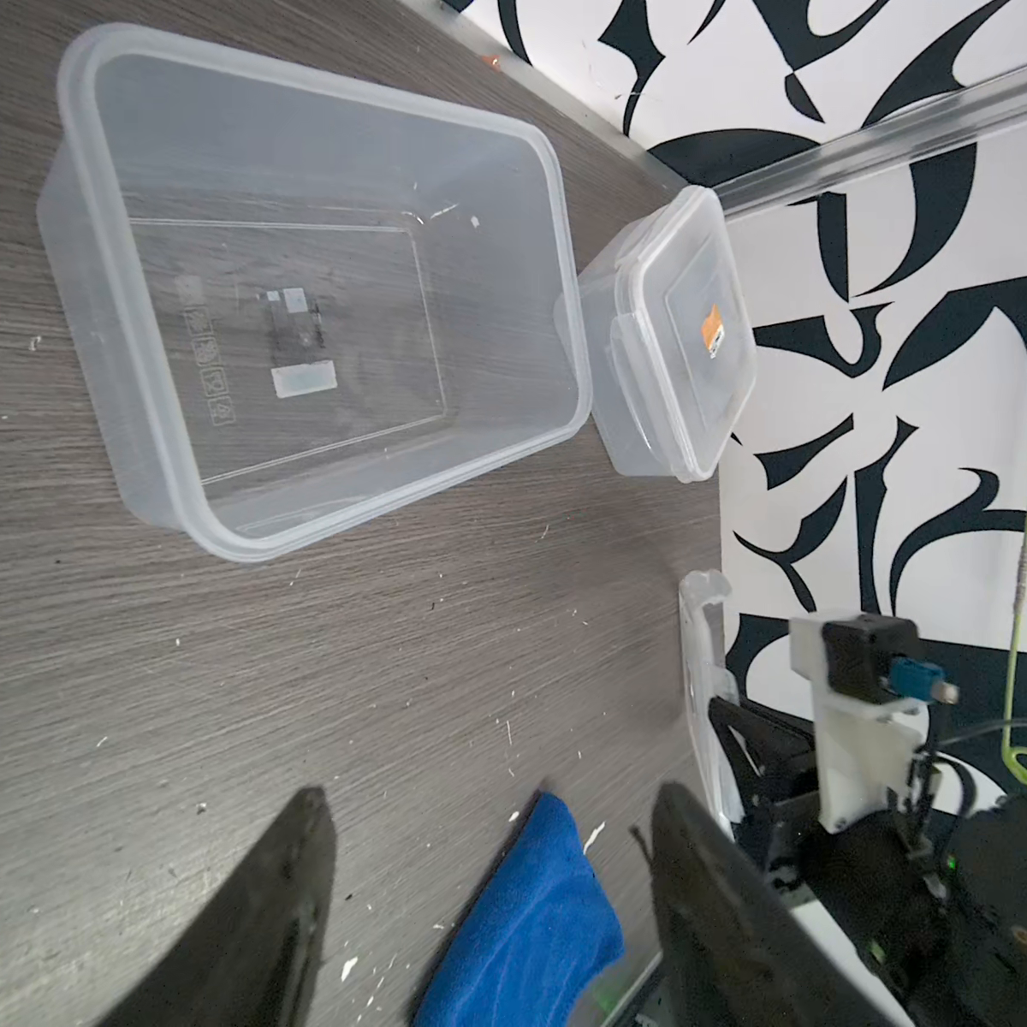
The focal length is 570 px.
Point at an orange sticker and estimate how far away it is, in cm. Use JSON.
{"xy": [715, 318], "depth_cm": 46.3}
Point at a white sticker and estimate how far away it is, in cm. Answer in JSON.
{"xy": [298, 379], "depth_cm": 29.5}
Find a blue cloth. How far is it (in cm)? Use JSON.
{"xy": [537, 939], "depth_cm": 40.1}
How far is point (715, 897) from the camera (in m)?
0.070
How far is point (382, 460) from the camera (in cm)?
33.0
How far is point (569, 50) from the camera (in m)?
0.452
